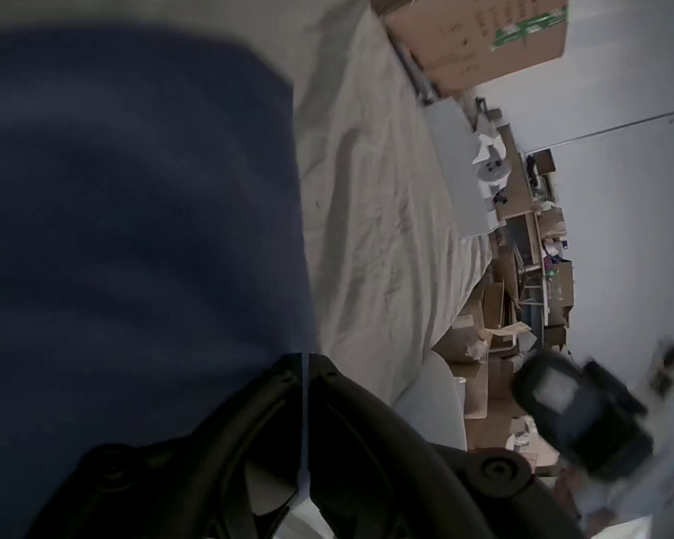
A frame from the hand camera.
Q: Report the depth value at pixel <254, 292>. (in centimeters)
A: 13.6
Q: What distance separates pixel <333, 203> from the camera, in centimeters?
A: 19.4
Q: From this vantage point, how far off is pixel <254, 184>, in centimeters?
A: 14.2
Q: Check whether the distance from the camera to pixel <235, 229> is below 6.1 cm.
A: No
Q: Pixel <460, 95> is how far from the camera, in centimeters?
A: 81.8
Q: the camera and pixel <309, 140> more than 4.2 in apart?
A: Yes
